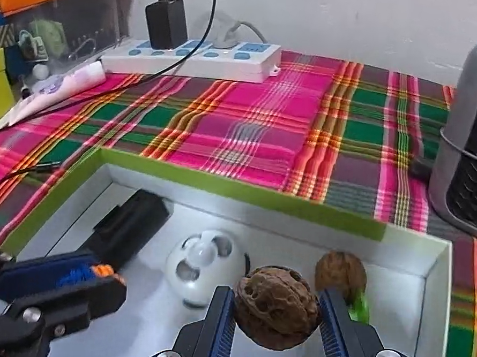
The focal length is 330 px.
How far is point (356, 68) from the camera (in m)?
0.393
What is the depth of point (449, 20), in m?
0.365
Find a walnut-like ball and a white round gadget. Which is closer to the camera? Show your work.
Walnut-like ball: pixel (274, 302), depth ≈ 10.3 cm
White round gadget: pixel (206, 261), depth ≈ 16.5 cm
Compare the depths: 10.3 < 16.5
Closer: walnut-like ball
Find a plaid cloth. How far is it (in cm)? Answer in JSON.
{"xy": [334, 133], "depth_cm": 28.3}
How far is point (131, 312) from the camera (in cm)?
16.5
